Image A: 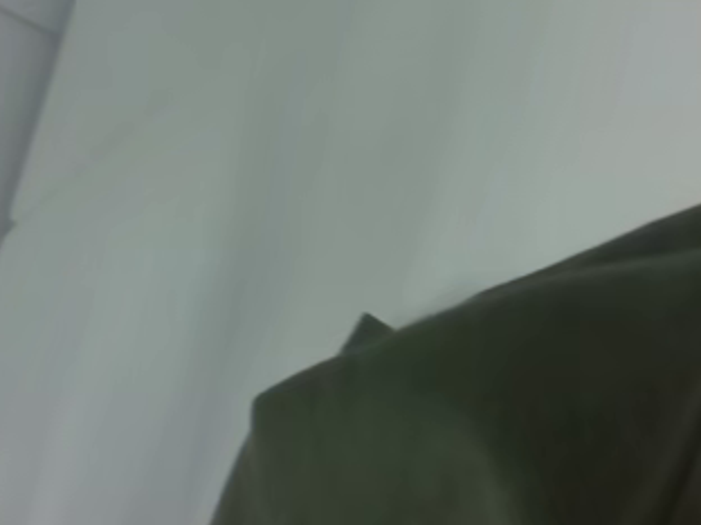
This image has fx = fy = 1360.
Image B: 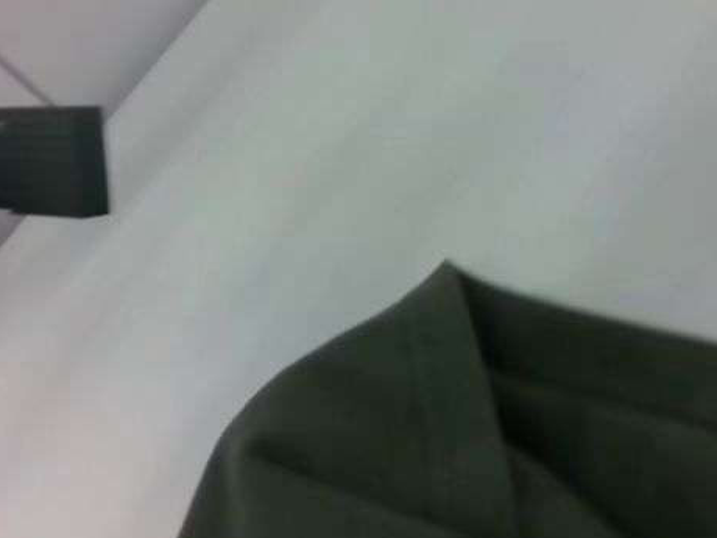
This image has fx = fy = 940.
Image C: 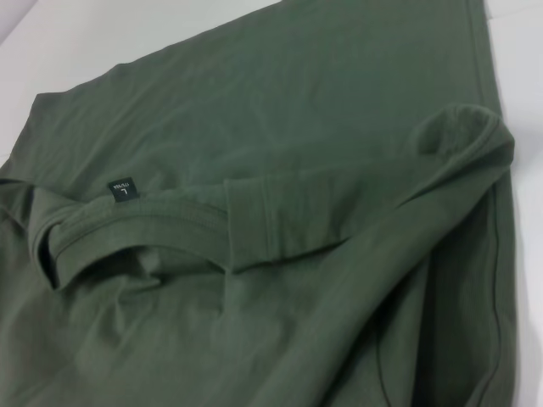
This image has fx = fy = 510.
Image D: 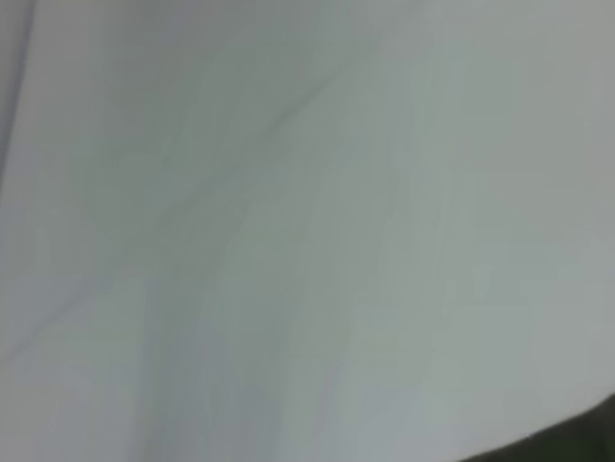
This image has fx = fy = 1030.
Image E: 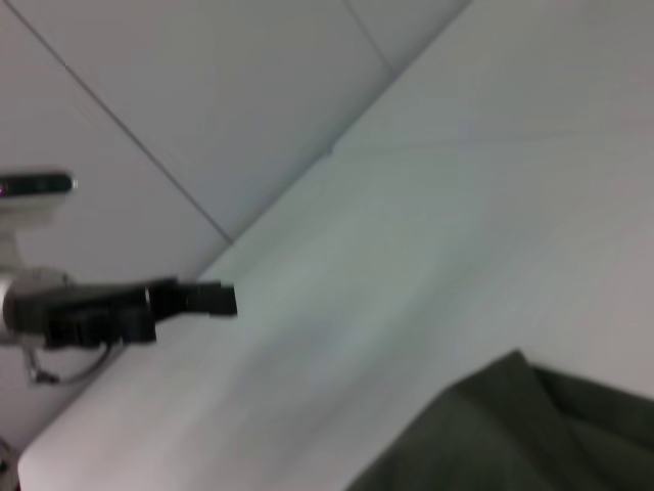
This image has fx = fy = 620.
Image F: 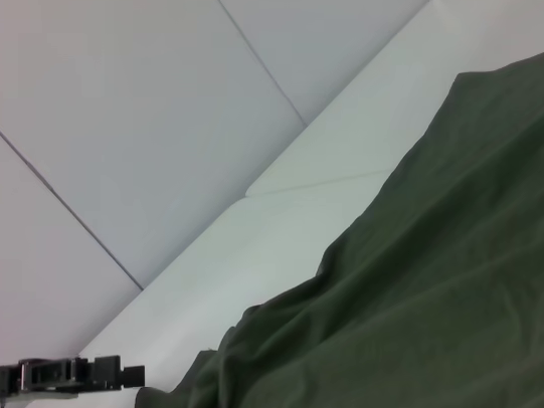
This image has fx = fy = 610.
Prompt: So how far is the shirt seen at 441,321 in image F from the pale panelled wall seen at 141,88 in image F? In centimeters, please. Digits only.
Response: 62.8

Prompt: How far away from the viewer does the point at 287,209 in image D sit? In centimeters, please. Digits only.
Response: 53.7

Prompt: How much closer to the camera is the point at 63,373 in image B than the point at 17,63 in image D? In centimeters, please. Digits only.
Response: 66.8

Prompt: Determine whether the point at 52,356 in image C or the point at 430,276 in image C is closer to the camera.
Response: point at 430,276 in image C

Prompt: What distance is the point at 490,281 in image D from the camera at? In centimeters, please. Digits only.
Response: 38.5

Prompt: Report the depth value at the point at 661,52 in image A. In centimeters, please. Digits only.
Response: 40.9

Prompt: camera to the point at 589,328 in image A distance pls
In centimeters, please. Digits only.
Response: 36.4

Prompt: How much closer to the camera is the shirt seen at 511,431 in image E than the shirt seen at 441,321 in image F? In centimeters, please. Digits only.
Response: 5.1

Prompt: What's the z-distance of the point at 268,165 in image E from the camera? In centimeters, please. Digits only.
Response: 93.1

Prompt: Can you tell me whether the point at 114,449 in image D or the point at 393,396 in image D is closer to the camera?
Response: point at 393,396 in image D

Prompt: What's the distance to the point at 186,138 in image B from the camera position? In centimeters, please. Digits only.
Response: 60.8

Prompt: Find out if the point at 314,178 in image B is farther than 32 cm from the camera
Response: yes

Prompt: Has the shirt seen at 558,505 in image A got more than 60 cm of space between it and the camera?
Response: no

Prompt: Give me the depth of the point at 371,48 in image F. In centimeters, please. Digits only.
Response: 109.4

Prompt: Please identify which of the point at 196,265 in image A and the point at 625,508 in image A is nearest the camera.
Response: point at 625,508 in image A

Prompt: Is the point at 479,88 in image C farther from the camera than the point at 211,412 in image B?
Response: no

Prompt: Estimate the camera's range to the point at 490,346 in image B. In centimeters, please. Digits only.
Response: 29.3

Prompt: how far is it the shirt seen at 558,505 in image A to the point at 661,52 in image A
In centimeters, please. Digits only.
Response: 14.4

